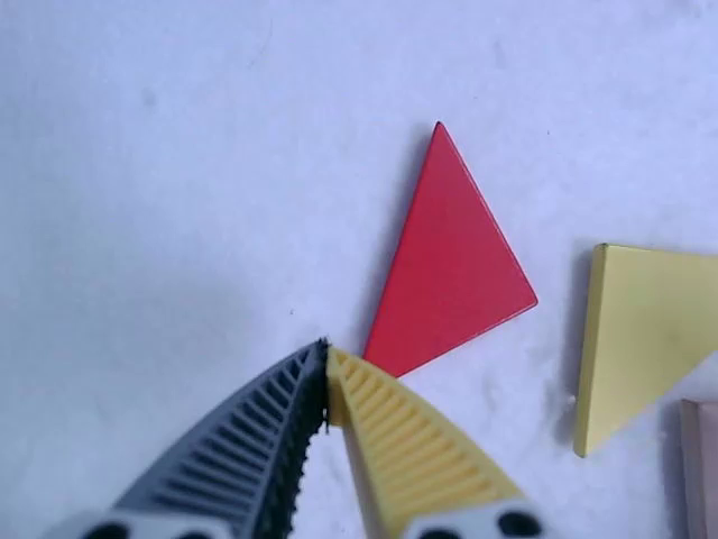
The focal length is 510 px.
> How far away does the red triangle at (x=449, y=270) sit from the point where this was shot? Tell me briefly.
From the lens, the red triangle at (x=449, y=270) is about 15.7cm away.
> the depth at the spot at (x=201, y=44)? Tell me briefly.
The spot at (x=201, y=44) lies at roughly 16.9cm from the camera.
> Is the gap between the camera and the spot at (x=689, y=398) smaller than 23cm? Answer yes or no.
Yes.
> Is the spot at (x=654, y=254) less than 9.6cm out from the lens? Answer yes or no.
No.
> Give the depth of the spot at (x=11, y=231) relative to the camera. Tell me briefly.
The spot at (x=11, y=231) appears at a camera distance of 16.4cm.
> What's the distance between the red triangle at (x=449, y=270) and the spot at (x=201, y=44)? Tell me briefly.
The real-world distance between the red triangle at (x=449, y=270) and the spot at (x=201, y=44) is approximately 11.0cm.
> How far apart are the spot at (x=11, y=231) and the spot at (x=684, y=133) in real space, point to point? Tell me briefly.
Measured point to point, the spot at (x=11, y=231) and the spot at (x=684, y=133) are 22.3cm apart.
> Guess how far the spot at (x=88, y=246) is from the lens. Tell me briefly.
The spot at (x=88, y=246) appears at a camera distance of 16.4cm.
